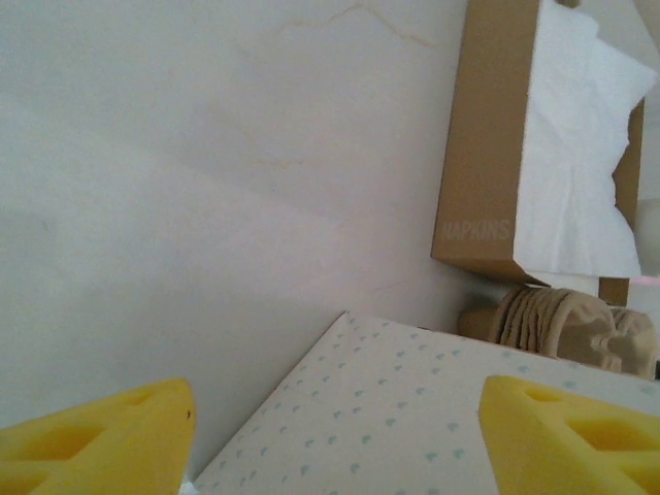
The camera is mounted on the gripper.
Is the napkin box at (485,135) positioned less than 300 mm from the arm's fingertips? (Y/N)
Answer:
Y.
